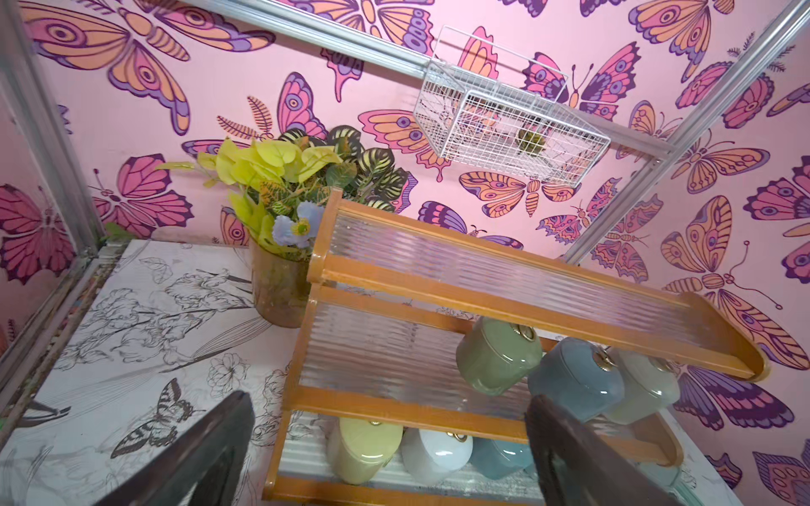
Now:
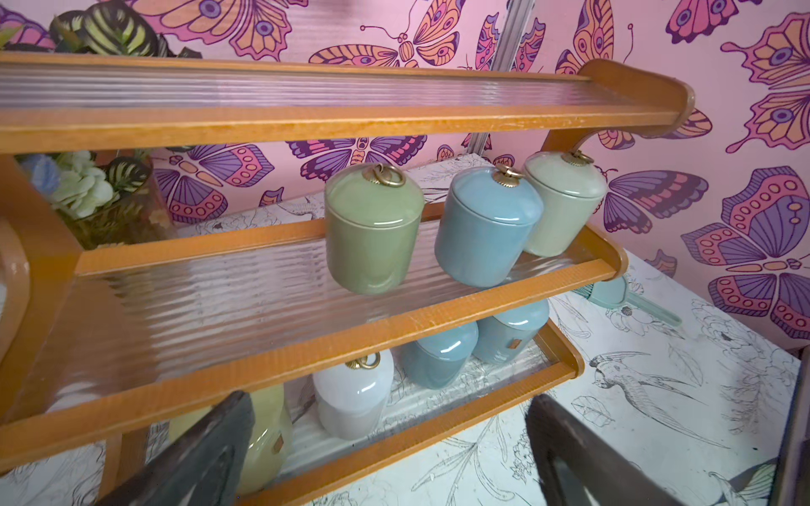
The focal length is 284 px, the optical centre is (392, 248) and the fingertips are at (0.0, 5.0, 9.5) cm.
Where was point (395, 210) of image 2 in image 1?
[521, 352]
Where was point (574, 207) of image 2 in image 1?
[651, 399]
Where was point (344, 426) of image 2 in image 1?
[420, 470]
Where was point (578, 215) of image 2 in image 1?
[652, 405]
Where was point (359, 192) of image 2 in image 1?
[503, 330]
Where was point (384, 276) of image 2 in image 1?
[492, 386]
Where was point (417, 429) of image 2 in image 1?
[464, 500]
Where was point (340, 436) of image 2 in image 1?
[413, 476]
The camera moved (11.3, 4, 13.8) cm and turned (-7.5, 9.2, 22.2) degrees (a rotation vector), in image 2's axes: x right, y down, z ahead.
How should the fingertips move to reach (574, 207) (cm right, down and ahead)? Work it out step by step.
Match in image 1: (651, 399)
Lens distortion: small, but non-square pixels can throw off triangulation
Estimated depth: about 25.8 cm
Right of the camera: about 16.7 cm
Down from the camera: about -3.5 cm
Offset = (right, down, depth) - fingertips = (16.7, -3.5, 25.8) - (0.0, 5.0, 9.5) = (16.7, -8.5, 16.3) cm
Between the fingers? no
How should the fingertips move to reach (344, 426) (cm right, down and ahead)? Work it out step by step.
Match in image 1: (420, 470)
Lens distortion: small
Corrected for the turn = (420, 470) rotated by (7.5, -9.2, -22.2) degrees = (442, 397)
Parallax in x = 442 - 344 = 98 px
Pixels from centre = 442 - 392 = 50 px
Depth = (focal length * move right - pixels from centre * move ahead) / parallax = (284 * 11.3 - 50 * 13.8) / 98 = (3209.2 - 690) / 98 = 2519.2 / 98 = 25.7 cm
Right of the camera: about -4.3 cm
Down from the camera: about 15.1 cm
Offset = (right, down, depth) - fingertips = (-4.3, 15.1, 25.7) - (0.0, 5.0, 9.5) = (-4.3, 10.1, 16.2) cm
Between the fingers? no
